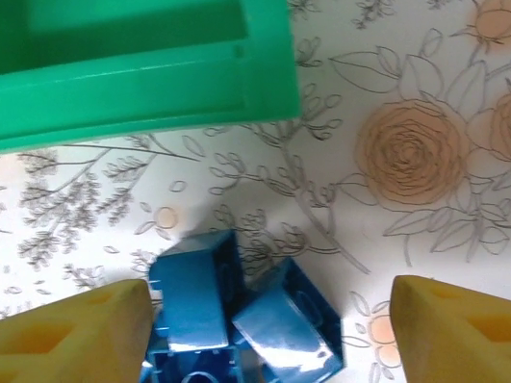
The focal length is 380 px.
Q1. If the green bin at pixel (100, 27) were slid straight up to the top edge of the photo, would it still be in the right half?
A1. No

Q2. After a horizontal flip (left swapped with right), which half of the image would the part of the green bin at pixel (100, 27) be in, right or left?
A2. Right

